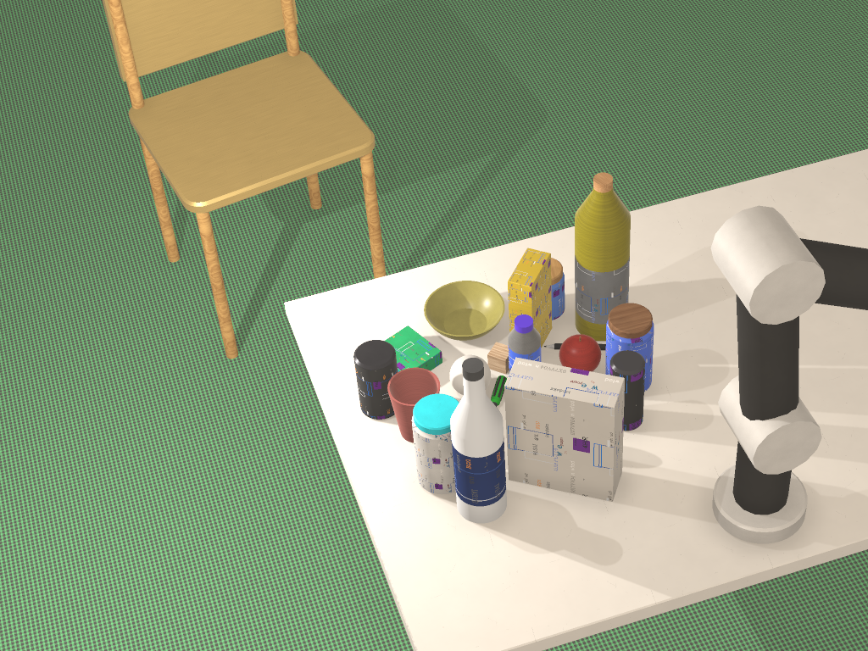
**Question:** So how far away from us is the bottle @ 478,450 in this picture in m?
**Answer:** 2.3 meters

**Question:** Of the two, the cup @ 408,394 and the spot at pixel 347,67, which one is farther back?
**Answer:** the spot at pixel 347,67

**Question:** Is the block @ 498,358 nearer than 2 meters to the camera or not? Write 1 for yes and 0 for no.
**Answer:** 0

